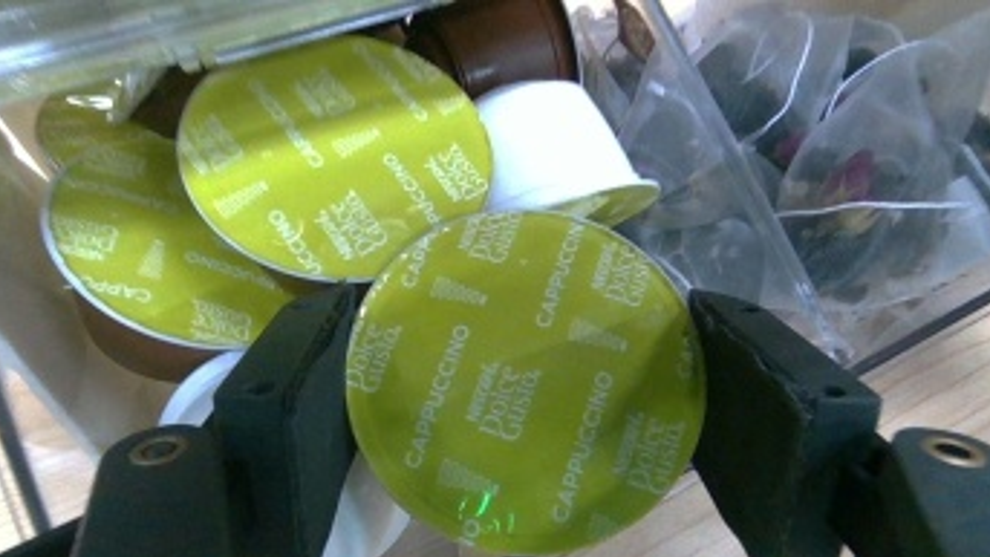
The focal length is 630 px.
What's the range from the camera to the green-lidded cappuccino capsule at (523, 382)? In camera coordinates, the green-lidded cappuccino capsule at (523, 382) has a depth of 84 mm.
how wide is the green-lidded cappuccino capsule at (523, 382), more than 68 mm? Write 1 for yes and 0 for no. 0
